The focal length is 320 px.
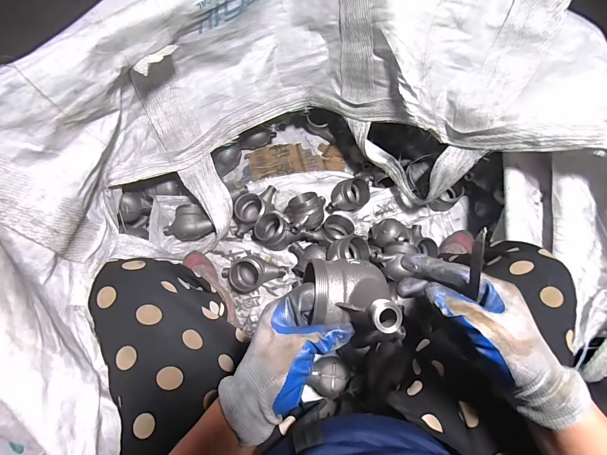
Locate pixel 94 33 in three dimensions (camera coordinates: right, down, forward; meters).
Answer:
(-0.358, -0.333, 0.545)

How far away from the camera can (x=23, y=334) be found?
0.455 m

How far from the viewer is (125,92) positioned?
0.685 meters

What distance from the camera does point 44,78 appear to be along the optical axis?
0.520 metres

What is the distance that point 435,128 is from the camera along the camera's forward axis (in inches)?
27.92

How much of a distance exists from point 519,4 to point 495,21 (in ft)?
0.137

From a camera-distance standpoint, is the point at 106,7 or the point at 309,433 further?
the point at 106,7

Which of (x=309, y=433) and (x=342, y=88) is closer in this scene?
(x=309, y=433)

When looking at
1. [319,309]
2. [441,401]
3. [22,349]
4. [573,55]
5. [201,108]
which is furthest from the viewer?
[201,108]

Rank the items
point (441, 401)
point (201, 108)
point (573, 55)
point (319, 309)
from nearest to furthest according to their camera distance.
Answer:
point (319, 309) → point (441, 401) → point (573, 55) → point (201, 108)

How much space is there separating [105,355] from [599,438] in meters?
0.477

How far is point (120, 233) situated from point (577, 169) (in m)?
1.022

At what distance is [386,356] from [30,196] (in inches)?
29.31

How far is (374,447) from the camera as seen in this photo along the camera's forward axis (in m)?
0.289

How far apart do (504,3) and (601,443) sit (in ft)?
2.368

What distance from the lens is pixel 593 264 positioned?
2.148 feet

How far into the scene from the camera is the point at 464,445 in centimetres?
35.7

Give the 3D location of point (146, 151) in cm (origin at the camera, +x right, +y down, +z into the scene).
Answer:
(-37.9, -18.5, 77.0)

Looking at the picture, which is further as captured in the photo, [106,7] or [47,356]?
[106,7]

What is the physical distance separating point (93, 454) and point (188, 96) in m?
0.710

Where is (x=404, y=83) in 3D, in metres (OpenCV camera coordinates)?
(0.212, -0.303, 0.669)

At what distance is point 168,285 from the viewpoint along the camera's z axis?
40.1 centimetres

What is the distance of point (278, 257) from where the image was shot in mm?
844
